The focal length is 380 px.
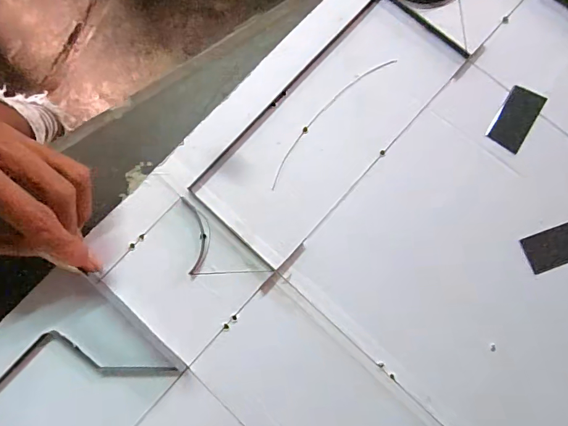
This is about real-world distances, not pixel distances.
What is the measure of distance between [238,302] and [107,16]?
1272mm

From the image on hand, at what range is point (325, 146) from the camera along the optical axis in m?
0.26

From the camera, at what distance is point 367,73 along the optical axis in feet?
0.88

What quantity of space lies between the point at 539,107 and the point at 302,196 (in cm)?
17.5

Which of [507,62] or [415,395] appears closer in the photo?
[415,395]

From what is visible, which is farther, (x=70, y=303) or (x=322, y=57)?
(x=322, y=57)

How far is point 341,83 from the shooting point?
10.46 inches

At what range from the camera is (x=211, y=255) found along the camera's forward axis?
24.6cm

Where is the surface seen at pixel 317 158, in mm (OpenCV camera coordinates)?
(23, -37, 258)

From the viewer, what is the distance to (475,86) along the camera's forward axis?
26.3cm

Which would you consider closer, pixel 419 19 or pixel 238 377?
pixel 238 377

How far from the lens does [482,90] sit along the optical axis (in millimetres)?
262

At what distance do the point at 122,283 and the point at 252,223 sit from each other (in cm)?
9.3

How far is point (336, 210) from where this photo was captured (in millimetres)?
251

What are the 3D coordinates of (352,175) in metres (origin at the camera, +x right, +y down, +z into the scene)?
(0.046, -0.026, 0.254)

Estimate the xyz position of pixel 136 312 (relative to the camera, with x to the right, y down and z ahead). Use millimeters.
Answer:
(-94, 64, 241)

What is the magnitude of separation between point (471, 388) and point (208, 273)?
0.591ft

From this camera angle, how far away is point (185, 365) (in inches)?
9.21

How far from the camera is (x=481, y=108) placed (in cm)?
25.9

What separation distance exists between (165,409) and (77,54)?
1286 mm

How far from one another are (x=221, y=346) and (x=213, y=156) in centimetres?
12.5
